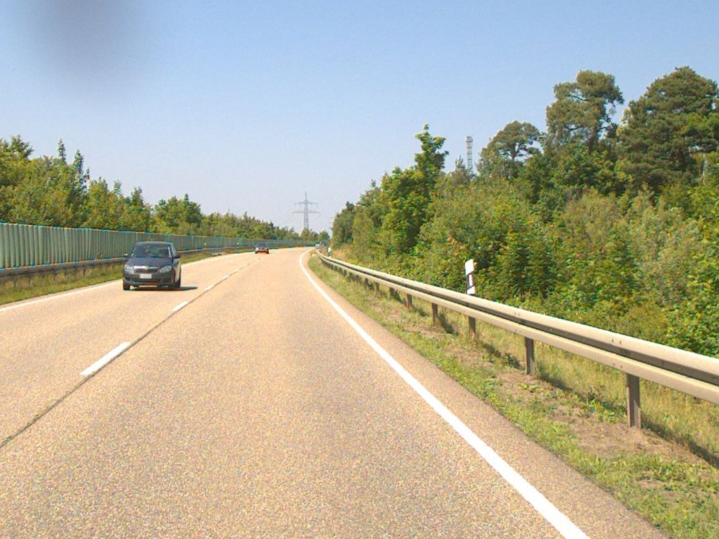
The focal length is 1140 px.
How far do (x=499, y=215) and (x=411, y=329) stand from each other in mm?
16975

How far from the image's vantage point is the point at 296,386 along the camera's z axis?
12279 millimetres

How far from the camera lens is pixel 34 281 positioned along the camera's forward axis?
35161 millimetres

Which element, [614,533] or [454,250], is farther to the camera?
[454,250]

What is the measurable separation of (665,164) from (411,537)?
77793 mm

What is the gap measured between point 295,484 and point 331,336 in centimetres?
1163

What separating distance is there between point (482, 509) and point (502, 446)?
2115mm

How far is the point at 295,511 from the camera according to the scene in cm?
661

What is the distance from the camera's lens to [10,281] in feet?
108

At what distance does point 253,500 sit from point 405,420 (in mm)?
3504

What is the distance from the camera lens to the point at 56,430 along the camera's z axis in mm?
9179

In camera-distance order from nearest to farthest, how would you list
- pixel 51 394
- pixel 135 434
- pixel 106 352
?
pixel 135 434
pixel 51 394
pixel 106 352

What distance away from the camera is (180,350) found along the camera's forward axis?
15.9 meters

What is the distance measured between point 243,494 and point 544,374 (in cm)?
800

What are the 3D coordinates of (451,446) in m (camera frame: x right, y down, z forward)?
(0.70, 1.28, 8.79)

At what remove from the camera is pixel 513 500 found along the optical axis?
7.05 meters

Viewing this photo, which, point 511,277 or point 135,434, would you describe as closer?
point 135,434

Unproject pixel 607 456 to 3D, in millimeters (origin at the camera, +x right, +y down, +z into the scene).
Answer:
(1812, 1305, 8524)

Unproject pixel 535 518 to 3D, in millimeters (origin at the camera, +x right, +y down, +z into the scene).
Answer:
(987, 1341, 6547)

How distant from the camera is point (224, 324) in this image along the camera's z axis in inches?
839

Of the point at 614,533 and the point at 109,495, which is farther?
the point at 109,495

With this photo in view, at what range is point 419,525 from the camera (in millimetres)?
6301

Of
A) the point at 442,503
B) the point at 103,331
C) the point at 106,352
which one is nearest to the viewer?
the point at 442,503
